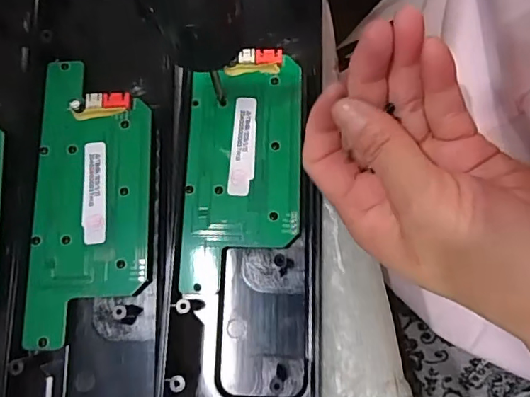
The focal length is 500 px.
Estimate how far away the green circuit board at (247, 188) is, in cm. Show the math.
Edge pixels: (233, 65), (218, 290)
Actual span ≈ 10.8 cm
Span in the image = √((233 - 218)² + (290 - 65)²) = 225 px
Distance from the camera = focal length × actual span / span in the image = 500 × 10.8 / 225 = 24.0 cm
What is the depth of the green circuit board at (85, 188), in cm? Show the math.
Edge pixels: (82, 62), (56, 350)
Actual span ≈ 13.6 cm
Span in the image = √((82 - 56)² + (350 - 62)²) = 289 px
Distance from the camera = focal length × actual span / span in the image = 500 × 13.6 / 289 = 23.5 cm
